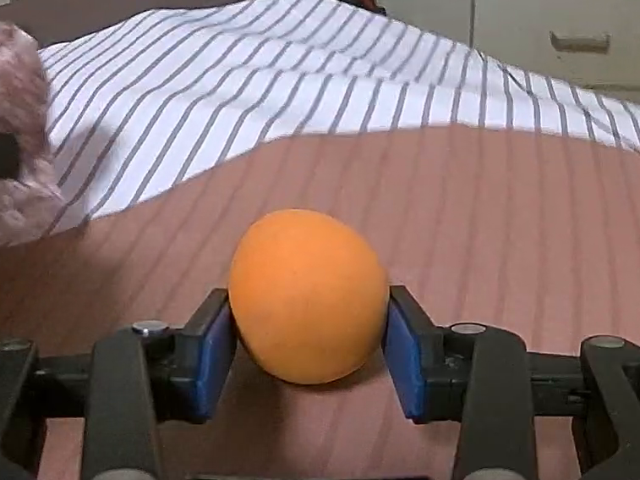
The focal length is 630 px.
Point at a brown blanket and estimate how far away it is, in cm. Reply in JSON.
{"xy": [552, 206], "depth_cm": 22.1}
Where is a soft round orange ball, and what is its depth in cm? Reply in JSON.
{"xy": [307, 295], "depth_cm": 12.3}
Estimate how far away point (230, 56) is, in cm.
33.6
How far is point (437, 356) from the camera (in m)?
0.101
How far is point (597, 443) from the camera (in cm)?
7.2
